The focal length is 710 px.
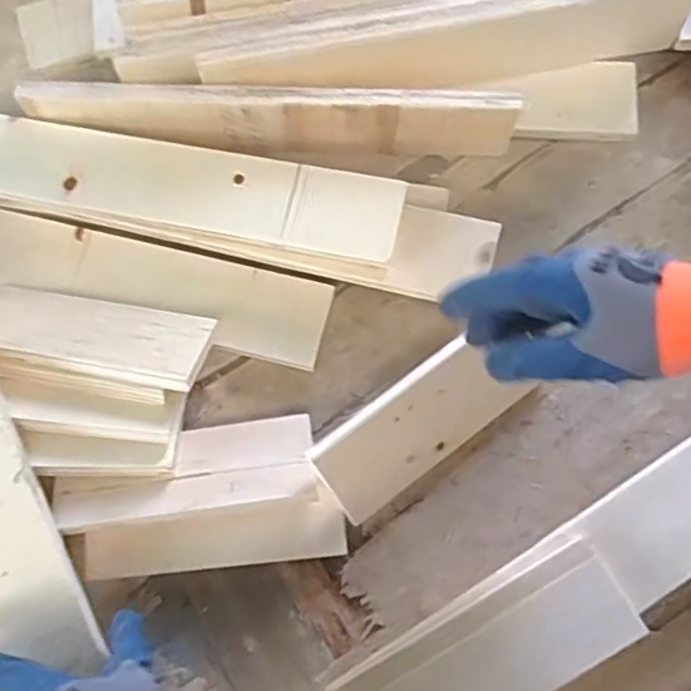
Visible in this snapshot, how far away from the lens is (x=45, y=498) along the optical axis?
1.647 ft

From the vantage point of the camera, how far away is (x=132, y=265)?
1.955 feet

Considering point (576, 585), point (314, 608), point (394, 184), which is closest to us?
point (576, 585)

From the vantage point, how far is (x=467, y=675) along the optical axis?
1.499 feet

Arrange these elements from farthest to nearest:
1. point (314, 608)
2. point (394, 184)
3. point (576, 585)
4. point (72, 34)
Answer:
1. point (72, 34)
2. point (394, 184)
3. point (314, 608)
4. point (576, 585)

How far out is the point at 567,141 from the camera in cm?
63.0

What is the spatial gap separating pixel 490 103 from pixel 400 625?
0.404 meters

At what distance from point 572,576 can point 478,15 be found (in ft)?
1.393

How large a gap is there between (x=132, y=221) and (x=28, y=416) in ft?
0.588

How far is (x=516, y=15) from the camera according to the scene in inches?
22.52

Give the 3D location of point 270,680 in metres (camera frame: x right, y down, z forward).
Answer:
(-0.055, 0.246, 0.512)

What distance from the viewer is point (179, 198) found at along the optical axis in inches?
22.88

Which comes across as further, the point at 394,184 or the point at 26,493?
the point at 394,184

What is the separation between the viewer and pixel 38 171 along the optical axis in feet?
1.922

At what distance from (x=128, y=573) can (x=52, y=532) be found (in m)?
0.067

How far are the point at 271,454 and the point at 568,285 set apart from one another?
254mm

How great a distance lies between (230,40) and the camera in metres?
0.572

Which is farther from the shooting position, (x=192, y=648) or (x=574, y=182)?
(x=574, y=182)

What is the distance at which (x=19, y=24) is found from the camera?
2.228ft

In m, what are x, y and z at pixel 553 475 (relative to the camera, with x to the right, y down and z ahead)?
(0.159, 0.100, 0.550)

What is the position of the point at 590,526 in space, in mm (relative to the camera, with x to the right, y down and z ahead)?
(167, 124, 492)

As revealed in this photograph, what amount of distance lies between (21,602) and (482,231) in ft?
1.436

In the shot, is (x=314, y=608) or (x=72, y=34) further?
(x=72, y=34)
